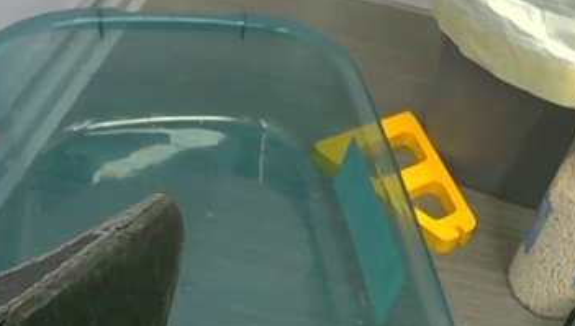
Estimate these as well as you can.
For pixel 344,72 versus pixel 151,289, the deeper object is pixel 344,72.
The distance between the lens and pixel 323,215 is fifty-one centimetres.
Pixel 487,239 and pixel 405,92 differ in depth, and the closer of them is pixel 487,239.
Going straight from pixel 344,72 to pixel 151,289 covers thirty-eight centimetres.
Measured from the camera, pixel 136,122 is fifty-six centimetres away.
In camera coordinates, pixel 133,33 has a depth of fifty-three centimetres.
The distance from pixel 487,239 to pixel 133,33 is thirty centimetres.
